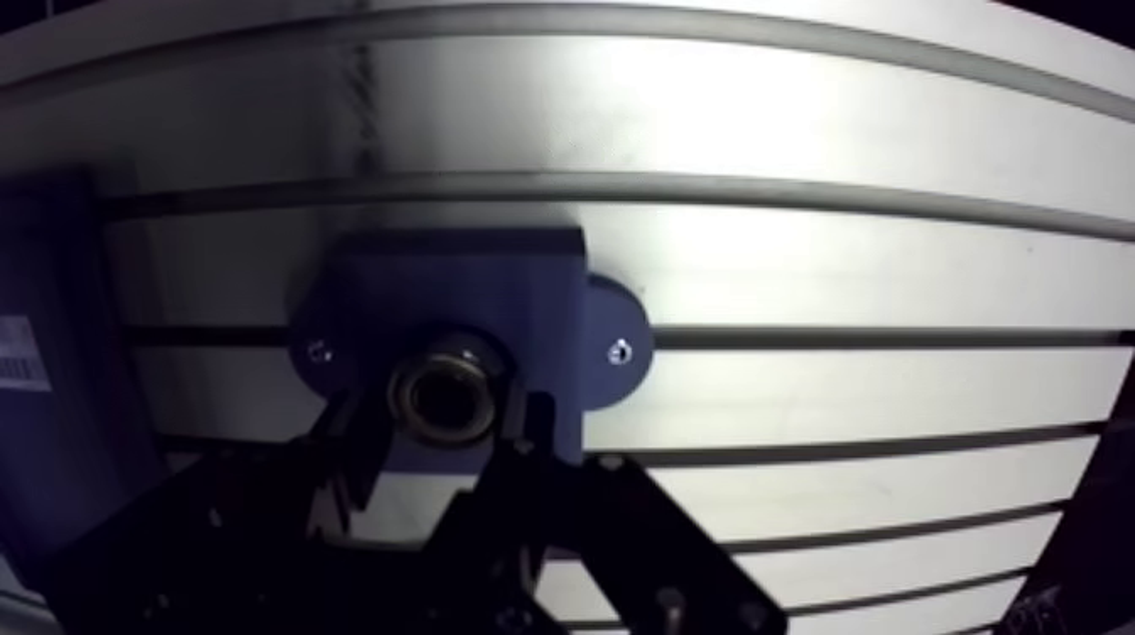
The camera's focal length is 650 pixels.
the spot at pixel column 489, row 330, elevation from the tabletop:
25mm
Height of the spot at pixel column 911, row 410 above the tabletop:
0mm
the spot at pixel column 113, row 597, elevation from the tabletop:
128mm
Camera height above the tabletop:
187mm
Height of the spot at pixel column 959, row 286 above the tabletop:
0mm
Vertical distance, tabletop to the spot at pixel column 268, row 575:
126mm
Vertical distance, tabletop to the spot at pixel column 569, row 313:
25mm
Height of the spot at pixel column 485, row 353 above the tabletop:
32mm
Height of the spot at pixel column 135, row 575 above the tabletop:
123mm
